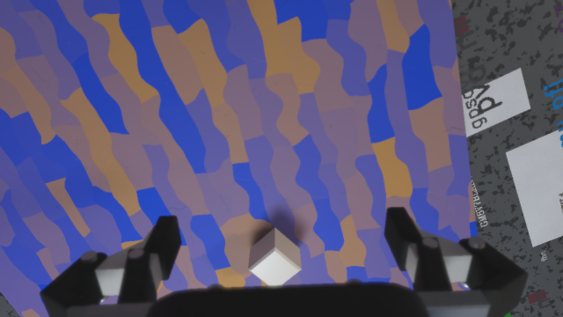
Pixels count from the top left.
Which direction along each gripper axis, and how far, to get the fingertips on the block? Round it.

0 inches to the left, then 3 inches down, then 3 inches forward.

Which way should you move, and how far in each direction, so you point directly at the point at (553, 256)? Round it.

8 inches to the right, then 4 inches down.

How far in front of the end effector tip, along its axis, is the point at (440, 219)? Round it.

4 inches.

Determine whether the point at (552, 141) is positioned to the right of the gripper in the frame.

Yes.

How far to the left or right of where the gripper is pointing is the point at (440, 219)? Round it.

5 inches to the right.

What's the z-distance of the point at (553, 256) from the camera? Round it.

11 inches.

